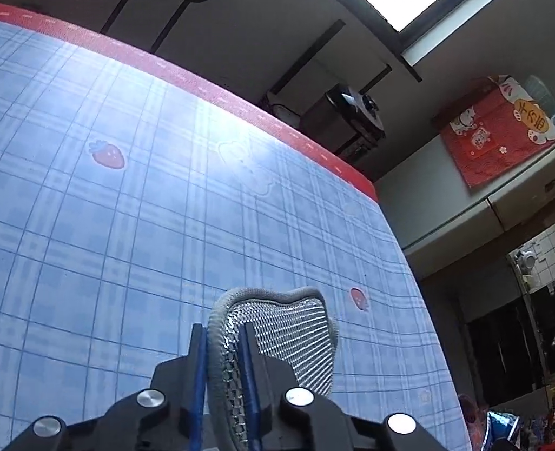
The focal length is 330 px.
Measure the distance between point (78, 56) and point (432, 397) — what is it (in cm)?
52.6

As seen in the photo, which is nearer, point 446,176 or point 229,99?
point 229,99

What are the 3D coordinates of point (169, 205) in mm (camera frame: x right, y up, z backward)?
(-77, 15, -230)

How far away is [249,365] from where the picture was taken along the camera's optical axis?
87 millimetres

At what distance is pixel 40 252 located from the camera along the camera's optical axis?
14.8cm

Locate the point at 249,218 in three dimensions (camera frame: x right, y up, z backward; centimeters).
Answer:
(-2.4, 0.6, -28.3)

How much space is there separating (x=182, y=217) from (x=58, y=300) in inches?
4.33

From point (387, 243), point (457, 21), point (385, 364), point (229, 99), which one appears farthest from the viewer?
point (457, 21)

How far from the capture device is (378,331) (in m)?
0.33

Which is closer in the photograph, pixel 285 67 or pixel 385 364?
pixel 385 364

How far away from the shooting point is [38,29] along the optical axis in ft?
0.76

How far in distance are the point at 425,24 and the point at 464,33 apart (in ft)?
0.67

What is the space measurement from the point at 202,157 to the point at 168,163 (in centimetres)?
3.9

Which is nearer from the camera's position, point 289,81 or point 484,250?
point 289,81

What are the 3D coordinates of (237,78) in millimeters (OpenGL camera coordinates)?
(-143, 598, -1250)

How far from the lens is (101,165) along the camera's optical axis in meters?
0.21

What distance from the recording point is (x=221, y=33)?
105.4 centimetres

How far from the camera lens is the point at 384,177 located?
5.839 feet

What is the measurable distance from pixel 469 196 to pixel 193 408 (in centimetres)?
162.6

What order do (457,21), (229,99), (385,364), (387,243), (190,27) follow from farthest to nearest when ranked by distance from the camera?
(457,21) > (190,27) > (387,243) > (229,99) > (385,364)

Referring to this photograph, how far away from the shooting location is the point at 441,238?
1.48m

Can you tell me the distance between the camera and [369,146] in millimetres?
1157

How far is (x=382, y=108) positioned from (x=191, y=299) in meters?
1.60
